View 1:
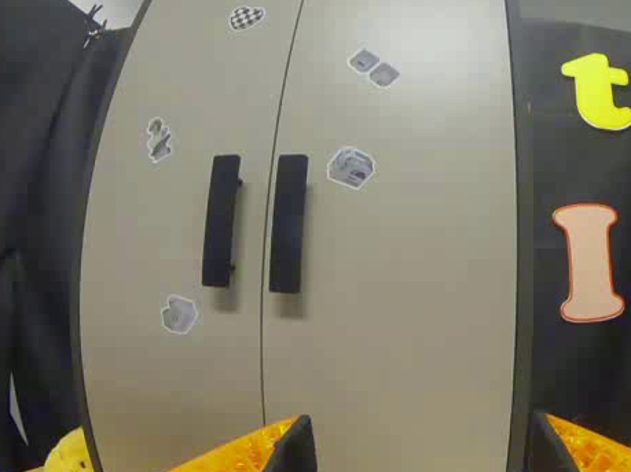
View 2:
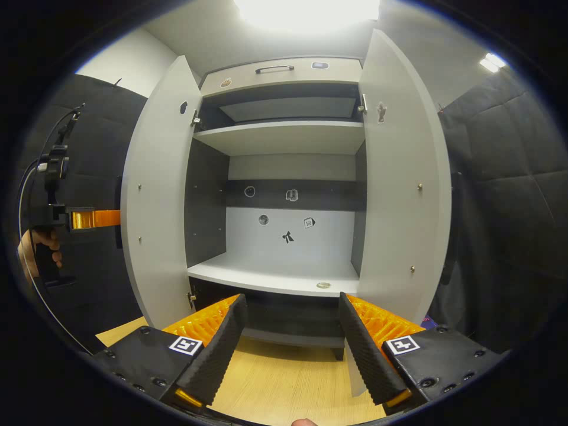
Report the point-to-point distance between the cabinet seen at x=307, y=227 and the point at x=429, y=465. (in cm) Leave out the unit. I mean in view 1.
29.2
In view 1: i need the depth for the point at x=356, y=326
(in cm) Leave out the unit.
40.2
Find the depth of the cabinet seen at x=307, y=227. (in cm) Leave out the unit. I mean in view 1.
42.9
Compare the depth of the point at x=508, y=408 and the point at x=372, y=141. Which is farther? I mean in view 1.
point at x=372, y=141
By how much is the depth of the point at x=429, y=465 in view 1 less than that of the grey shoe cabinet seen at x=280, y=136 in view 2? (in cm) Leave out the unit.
13.1
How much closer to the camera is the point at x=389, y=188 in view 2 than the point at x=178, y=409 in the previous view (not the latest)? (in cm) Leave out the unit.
18.6
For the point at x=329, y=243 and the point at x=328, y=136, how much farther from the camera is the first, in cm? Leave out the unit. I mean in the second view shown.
18.3
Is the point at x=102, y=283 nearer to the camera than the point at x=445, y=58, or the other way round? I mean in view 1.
point at x=445, y=58
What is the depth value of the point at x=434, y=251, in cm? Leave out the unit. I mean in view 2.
12.8
